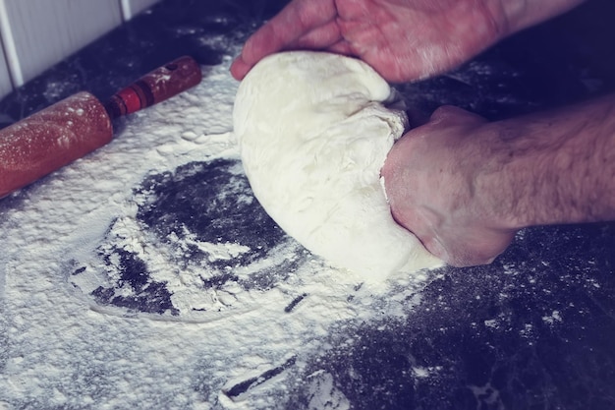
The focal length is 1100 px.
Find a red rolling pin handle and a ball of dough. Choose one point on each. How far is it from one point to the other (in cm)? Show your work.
Red rolling pin handle: at (155, 87), depth ≈ 100.2 cm
Ball of dough: at (325, 159), depth ≈ 84.9 cm
Offset across the image ≈ 16.8 cm
Depth offset = 100.2 − 84.9 = 15.3 cm
Total distance = √(offset across the image² + depth offset²) = √(16.8² + 15.3²) = 22.7 cm
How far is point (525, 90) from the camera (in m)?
1.053
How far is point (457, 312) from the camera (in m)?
0.855
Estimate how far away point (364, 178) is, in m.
0.857
